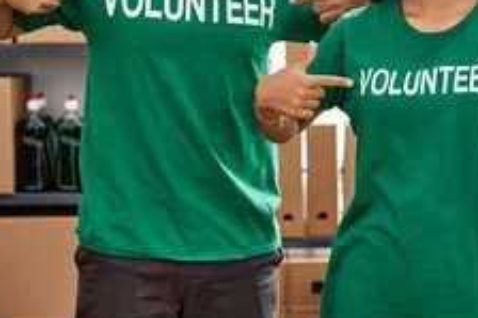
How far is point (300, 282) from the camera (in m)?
2.969
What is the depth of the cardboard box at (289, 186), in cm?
289.3
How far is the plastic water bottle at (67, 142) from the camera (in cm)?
297.9
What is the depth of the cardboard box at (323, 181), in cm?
290.2
